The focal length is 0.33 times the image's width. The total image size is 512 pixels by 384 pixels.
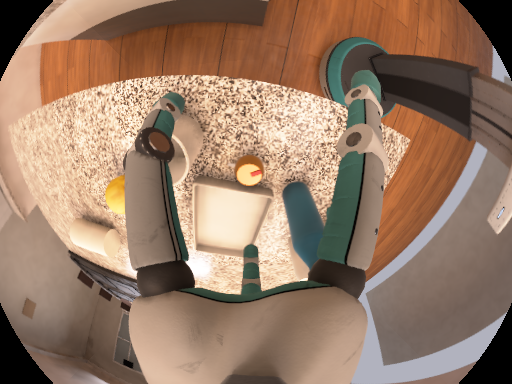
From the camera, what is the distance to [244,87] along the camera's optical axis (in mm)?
224

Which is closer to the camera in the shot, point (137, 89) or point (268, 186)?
point (137, 89)

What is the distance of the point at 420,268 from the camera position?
2.817 m

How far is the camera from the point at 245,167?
0.889ft

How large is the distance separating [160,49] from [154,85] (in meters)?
1.090

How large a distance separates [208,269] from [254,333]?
62.9 cm

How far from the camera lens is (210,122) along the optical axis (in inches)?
10.11

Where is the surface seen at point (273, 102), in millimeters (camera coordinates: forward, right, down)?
(240, 28, -142)

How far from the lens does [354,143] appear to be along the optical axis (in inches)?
2.08

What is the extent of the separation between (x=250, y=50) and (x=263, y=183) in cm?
101.9

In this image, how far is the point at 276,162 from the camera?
1.011 feet

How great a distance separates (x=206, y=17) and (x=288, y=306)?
4.048ft

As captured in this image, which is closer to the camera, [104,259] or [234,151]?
[234,151]

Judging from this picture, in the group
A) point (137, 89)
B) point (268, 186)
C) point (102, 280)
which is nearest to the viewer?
point (137, 89)

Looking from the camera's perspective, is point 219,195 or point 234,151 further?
point 219,195

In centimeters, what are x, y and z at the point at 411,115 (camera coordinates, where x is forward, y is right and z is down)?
(100.4, 150.4, -74.0)

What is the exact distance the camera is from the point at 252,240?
438 mm

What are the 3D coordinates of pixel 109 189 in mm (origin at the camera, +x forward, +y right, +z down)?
(253, -300, -5)

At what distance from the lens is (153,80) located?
20.0 cm

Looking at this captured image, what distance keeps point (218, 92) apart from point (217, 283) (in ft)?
2.362

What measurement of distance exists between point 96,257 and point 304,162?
3.830ft

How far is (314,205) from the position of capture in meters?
0.281

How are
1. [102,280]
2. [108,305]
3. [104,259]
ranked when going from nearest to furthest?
[104,259]
[102,280]
[108,305]
